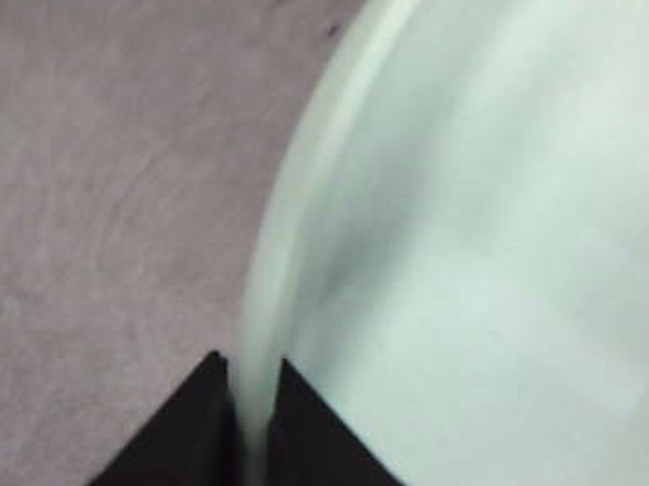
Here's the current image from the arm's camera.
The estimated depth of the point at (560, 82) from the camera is 16.3 cm.
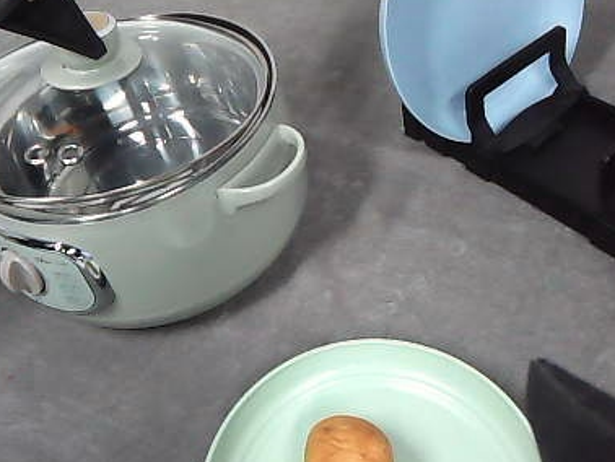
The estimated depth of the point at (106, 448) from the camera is 49.7 cm.
